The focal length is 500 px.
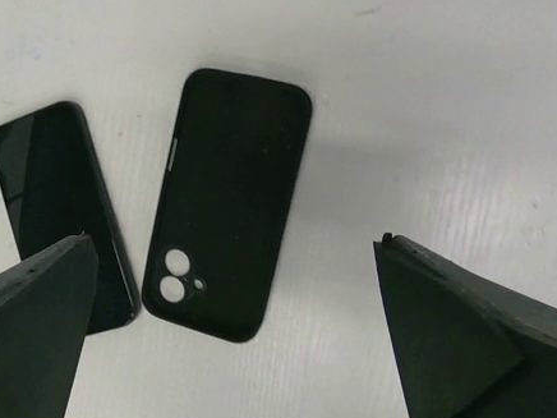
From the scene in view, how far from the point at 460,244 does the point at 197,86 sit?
16.9cm

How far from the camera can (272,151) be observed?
27.9cm

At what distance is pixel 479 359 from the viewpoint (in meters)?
0.091

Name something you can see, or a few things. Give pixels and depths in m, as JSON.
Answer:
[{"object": "glossy black phone", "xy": [54, 188], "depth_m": 0.306}]

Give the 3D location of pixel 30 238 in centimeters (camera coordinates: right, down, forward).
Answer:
(-16.3, 1.9, 31.4)

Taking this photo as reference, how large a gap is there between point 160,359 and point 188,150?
0.132 metres

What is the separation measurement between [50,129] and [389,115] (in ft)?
0.675

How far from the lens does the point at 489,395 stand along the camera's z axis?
88 millimetres

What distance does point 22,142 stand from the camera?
30.7 cm

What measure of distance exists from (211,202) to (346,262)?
8.4cm

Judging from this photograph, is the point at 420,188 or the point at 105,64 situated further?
the point at 105,64

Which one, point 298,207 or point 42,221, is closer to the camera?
point 298,207

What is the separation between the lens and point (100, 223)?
0.302 meters

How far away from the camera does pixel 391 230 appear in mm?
275

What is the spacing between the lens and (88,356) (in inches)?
12.55

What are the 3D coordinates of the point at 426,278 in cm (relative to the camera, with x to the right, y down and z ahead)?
(3.3, 1.5, 11.4)

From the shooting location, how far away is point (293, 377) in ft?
0.963

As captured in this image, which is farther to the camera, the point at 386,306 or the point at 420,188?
the point at 420,188
